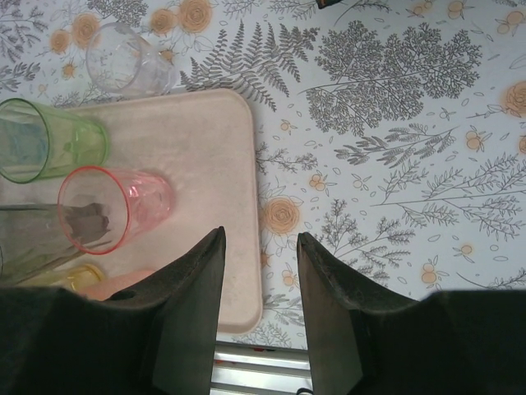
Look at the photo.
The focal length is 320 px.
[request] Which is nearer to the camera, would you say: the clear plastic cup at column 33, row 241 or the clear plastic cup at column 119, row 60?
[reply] the clear plastic cup at column 33, row 241
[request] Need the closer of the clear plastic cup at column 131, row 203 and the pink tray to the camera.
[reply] the clear plastic cup
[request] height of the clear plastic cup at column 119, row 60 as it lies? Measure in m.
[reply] approx. 0.068 m
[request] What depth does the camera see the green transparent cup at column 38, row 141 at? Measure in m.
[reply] approx. 0.369 m
